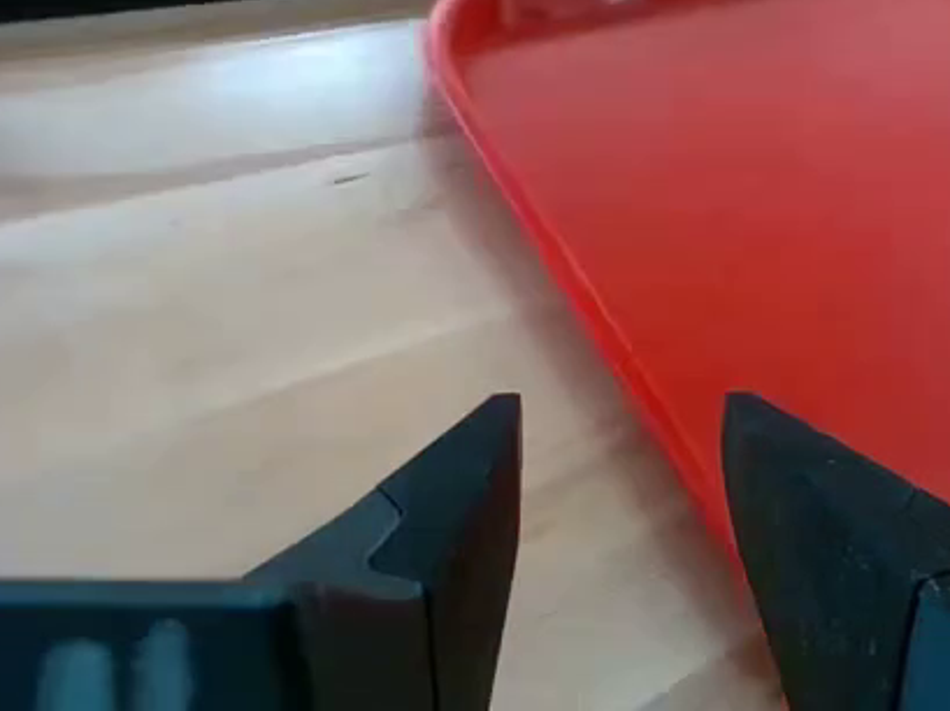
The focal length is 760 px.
tool tip to the tray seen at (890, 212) along axis:
26.1 cm
required lateral move for the tray:
right
